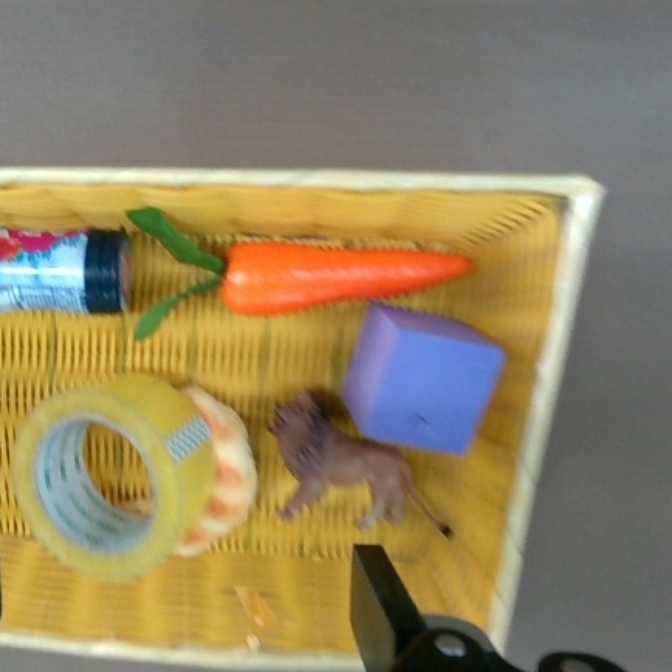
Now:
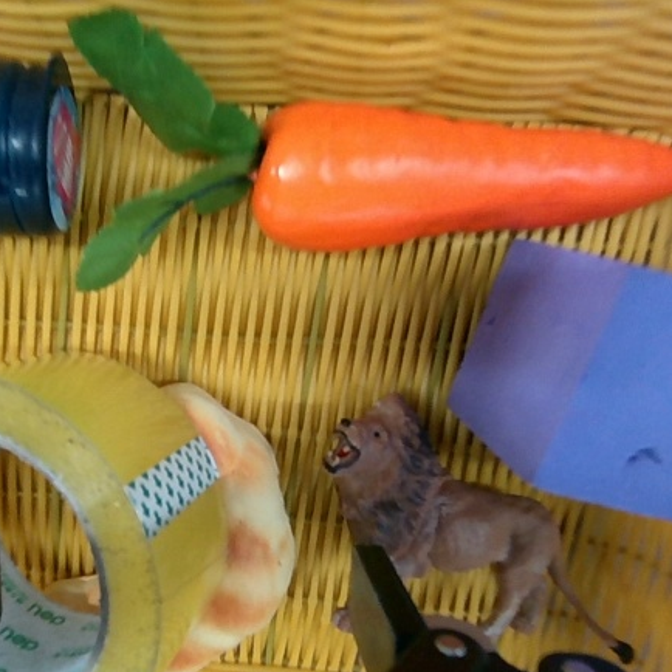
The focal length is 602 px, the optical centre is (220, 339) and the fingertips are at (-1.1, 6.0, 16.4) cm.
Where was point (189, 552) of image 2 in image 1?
[196, 475]
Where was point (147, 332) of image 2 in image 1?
[169, 358]
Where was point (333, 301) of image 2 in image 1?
[273, 339]
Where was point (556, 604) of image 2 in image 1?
[409, 505]
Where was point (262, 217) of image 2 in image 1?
[228, 300]
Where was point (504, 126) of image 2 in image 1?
[350, 250]
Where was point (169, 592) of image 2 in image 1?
[185, 495]
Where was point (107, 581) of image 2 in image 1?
[155, 487]
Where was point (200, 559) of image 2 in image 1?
[202, 479]
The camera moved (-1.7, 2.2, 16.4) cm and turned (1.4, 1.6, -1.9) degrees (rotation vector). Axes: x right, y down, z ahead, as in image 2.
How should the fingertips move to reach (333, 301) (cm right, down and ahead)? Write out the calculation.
In image 1: (273, 339)
Lens distortion: small
Corrected for the turn = (273, 339) rotated by (-1.4, -1.6, 1.9) degrees = (256, 355)
Parallax in x = 256 - 333 = -77 px
Pixels from centre = 256 - 220 = 36 px
Depth = (focal length * move right - pixels from centre * move ahead) / parallax = (602 * (-1.7) - 36 * 16.4) / (-77) = (-1023.4 - 590.4) / (-77) = -1613.8 / (-77) = 21.0 cm
Right of the camera = (x - centre x) * depth / focal length = (333 - 220) * 21.0 / 602 = 3.9 cm
Down from the camera = (y - centre y) * depth / focal length = (301 - 339) * 21.0 / 602 = -1.3 cm
Offset = (right, down, depth) - fingertips = (3.9, -1.3, 21.0) - (-1.1, 6.0, 16.4) = (5.0, -7.3, 4.6) cm
Between the fingers? no
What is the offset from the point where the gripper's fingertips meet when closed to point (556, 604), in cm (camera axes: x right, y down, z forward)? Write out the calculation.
In image 1: (409, 505)
Lens distortion: small
Corrected for the turn = (409, 505) rotated by (-1.4, -1.6, 1.9) degrees = (386, 525)
Parallax in x = 386 - 556 = -170 px
Pixels from centre = 386 - 220 = 166 px
Depth = (focal length * move right - pixels from centre * move ahead) / parallax = (602 * (-1.7) - 166 * 16.4) / (-170) = (-1023.4 - 2722.4) / (-170) = -3745.8 / (-170) = 22.0 cm
Right of the camera: about 12.5 cm
Down from the camera: about 9.8 cm
Offset = (right, down, depth) - fingertips = (12.5, 9.8, 22.0) - (-1.1, 6.0, 16.4) = (13.6, 3.8, 5.6) cm
Between the fingers? no
